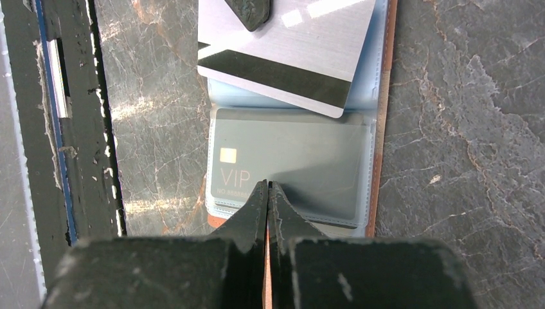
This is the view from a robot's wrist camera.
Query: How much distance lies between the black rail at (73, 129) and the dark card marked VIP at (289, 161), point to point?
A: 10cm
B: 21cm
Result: B: 21cm
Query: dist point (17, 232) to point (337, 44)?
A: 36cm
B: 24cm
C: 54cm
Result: A: 36cm
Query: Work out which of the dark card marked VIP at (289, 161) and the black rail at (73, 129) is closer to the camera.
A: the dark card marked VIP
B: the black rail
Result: A: the dark card marked VIP
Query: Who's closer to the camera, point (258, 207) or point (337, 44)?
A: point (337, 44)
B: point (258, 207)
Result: B: point (258, 207)
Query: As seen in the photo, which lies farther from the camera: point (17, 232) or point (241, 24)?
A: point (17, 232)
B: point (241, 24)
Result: A: point (17, 232)
